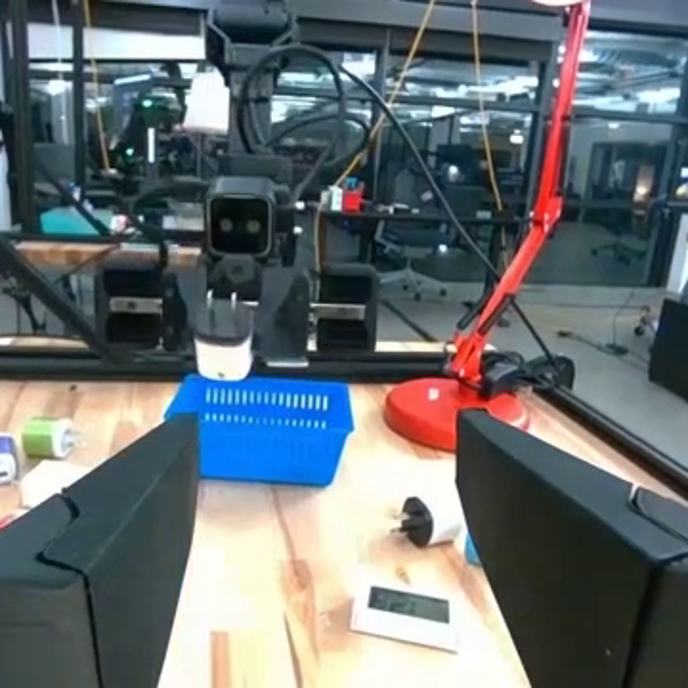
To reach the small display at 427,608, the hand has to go right.
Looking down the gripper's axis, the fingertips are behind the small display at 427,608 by 192 millimetres.
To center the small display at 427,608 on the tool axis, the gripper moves 76 millimetres to the right and 223 millimetres down.
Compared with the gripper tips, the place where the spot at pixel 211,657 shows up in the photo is lower.
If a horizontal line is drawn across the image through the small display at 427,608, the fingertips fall above it.
